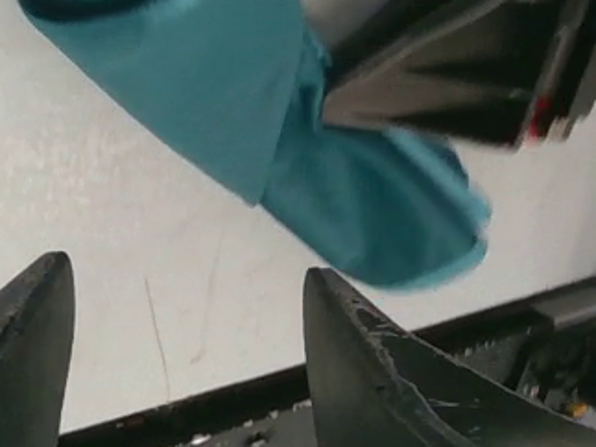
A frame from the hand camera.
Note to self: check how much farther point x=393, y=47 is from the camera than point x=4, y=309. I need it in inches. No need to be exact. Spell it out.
eight inches

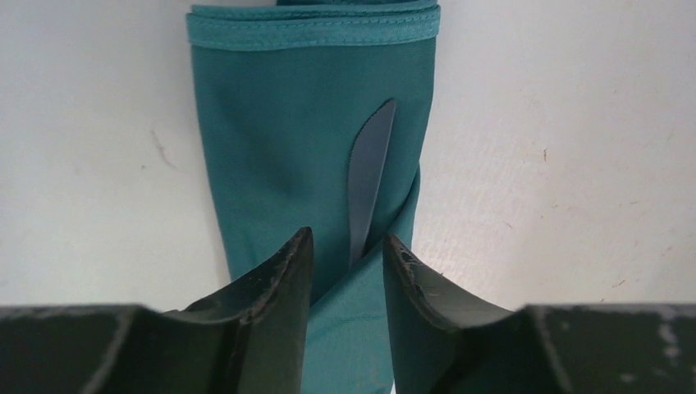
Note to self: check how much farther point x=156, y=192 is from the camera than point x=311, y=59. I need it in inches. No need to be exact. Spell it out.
one inch

